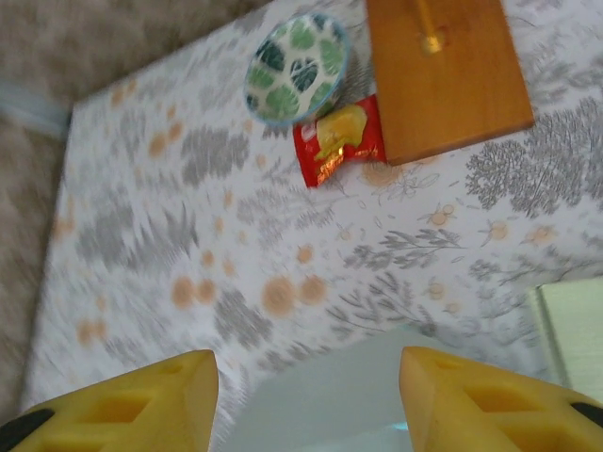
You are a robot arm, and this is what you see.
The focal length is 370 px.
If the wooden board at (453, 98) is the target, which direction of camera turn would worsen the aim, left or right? Left.
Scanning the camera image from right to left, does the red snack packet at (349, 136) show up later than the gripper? No.
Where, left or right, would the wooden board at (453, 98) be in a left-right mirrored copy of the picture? Left.
